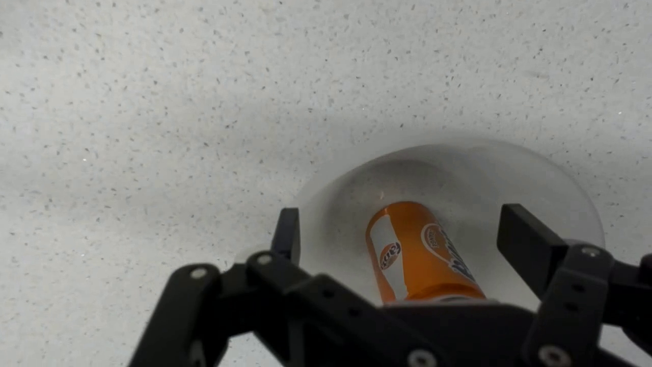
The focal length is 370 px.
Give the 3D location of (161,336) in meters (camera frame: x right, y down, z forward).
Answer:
(-0.037, 0.035, 0.083)

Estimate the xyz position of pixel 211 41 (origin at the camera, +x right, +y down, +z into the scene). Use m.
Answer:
(-0.073, -0.085, 0.229)

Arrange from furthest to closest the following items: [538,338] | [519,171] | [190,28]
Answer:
1. [519,171]
2. [190,28]
3. [538,338]

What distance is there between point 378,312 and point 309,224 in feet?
0.686

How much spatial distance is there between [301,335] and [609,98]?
28.3 cm

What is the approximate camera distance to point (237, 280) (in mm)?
113

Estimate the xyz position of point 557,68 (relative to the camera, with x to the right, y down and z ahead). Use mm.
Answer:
(154, -75, 251)

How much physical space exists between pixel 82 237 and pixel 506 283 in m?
0.345

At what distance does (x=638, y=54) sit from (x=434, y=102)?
141 millimetres

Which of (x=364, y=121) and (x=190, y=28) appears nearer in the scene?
(x=190, y=28)

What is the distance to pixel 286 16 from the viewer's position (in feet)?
0.743

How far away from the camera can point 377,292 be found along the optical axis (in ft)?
1.053

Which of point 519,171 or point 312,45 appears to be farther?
point 519,171

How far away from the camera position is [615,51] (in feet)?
0.818

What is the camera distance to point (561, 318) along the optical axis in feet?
0.258

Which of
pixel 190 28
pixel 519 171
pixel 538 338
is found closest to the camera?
pixel 538 338

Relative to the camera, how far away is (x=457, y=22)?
0.235 m

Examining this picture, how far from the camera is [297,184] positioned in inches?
10.82

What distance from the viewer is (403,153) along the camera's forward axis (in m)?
0.270

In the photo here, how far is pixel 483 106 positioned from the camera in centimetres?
25.9

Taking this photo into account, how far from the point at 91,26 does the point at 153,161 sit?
90mm

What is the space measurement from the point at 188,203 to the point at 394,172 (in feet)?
0.506
